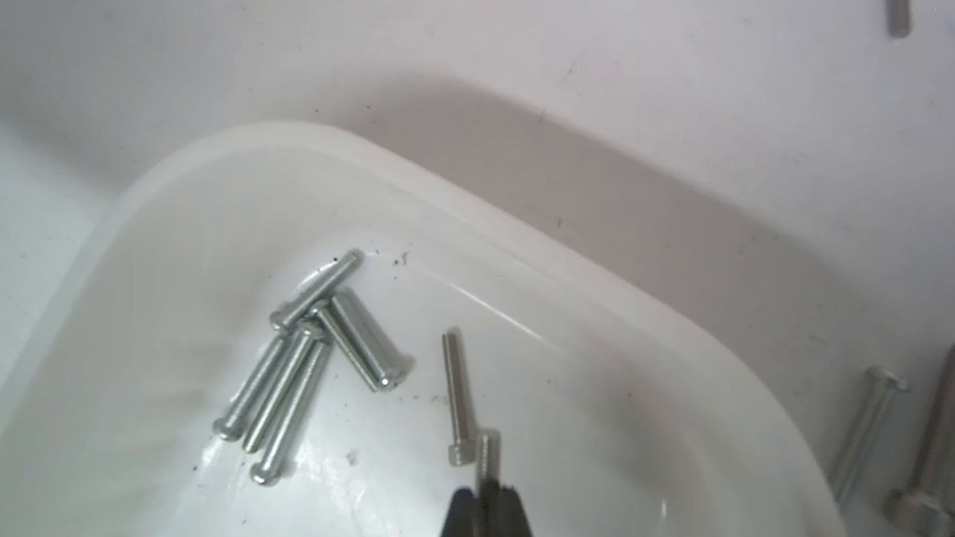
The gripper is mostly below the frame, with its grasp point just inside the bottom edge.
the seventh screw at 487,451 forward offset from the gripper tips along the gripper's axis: 3.8 centimeters
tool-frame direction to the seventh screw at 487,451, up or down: down
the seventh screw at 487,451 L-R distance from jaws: 0.4 centimeters to the right
